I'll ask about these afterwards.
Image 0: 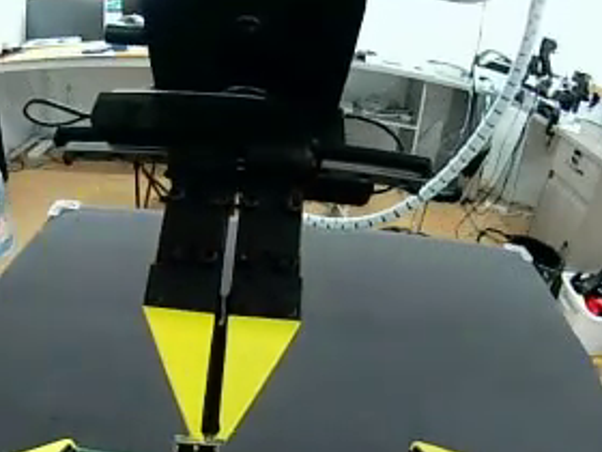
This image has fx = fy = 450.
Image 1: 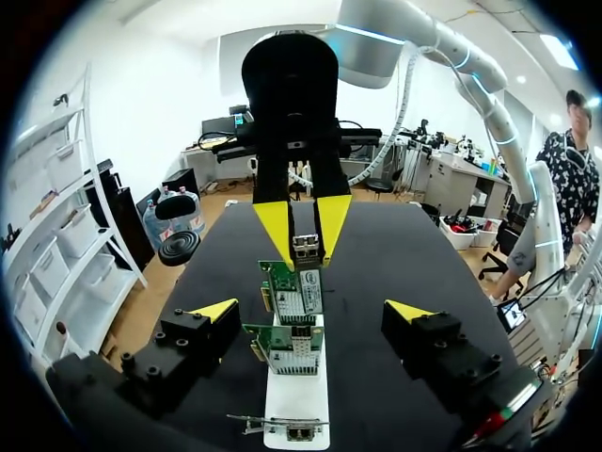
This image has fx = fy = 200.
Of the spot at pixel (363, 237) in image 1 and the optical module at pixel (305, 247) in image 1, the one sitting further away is the spot at pixel (363, 237) in image 1.
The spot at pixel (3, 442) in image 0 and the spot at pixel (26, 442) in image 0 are 2.1 centimeters apart.
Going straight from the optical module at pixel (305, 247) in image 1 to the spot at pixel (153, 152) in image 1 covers 258.0 centimeters.
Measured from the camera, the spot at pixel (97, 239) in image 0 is 51.7 centimeters away.
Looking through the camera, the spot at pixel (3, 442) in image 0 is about 25.9 centimeters away.
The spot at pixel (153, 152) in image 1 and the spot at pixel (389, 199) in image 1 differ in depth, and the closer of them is the spot at pixel (153, 152) in image 1.
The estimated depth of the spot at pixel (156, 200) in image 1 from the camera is 177.1 centimeters.
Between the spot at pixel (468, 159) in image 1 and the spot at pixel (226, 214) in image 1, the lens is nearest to the spot at pixel (226, 214) in image 1.
